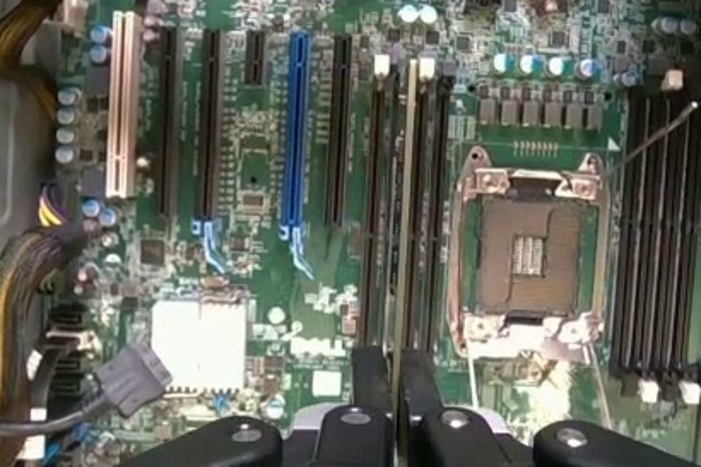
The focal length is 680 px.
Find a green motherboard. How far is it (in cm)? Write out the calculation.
Position in the image: (329, 98)
Endpoints: (62, 184), (616, 184)
Size in pixels = 616 - 62 = 554 px
Actual size ~ 26.1 cm
Distance = focal length * actual size / size in pixels = 680 * 26.1 / 554 = 32.0 cm
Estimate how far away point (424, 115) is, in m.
0.316
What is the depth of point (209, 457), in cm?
9.5
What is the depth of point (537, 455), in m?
0.101
